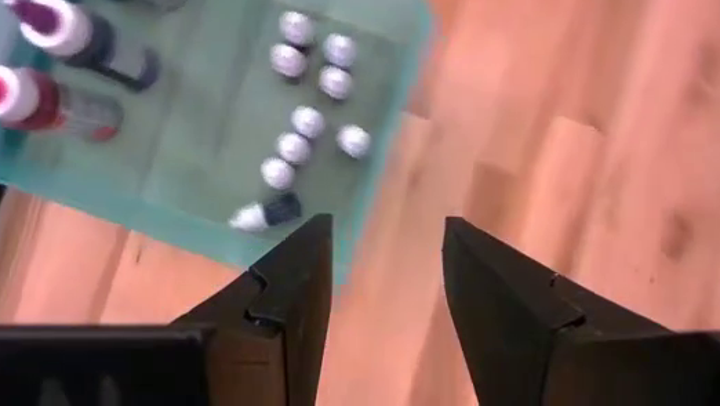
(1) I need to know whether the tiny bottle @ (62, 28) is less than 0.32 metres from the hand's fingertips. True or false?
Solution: True.
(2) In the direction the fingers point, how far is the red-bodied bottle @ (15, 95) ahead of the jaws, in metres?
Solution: Estimated 0.127 metres.
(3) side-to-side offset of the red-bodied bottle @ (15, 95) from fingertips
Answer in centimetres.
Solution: 18.5 centimetres to the left to line up with the red-bodied bottle @ (15, 95).
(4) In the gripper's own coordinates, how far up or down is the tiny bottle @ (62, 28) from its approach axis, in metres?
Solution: The up/down move of the end effector in its own frame that lines it up with the tiny bottle @ (62, 28) is 0.042 metres up.
